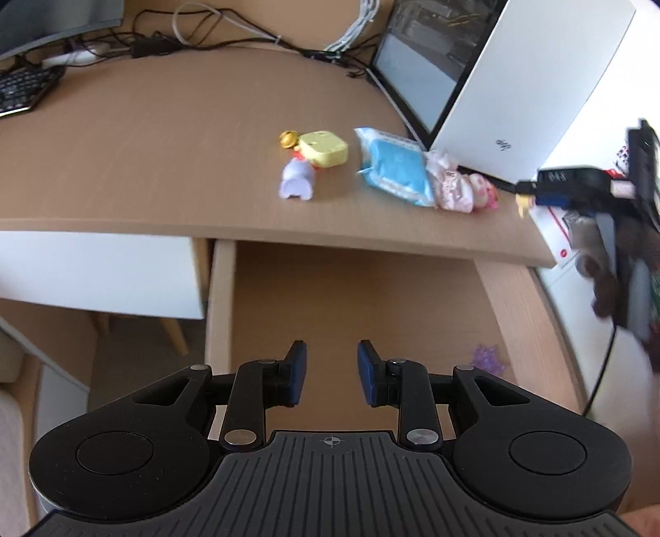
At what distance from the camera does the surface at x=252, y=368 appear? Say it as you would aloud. nine centimetres
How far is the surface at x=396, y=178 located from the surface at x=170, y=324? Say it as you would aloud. seventy-three centimetres
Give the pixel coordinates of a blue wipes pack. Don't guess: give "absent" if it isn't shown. x=395, y=165
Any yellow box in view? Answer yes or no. yes
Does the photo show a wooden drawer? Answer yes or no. yes
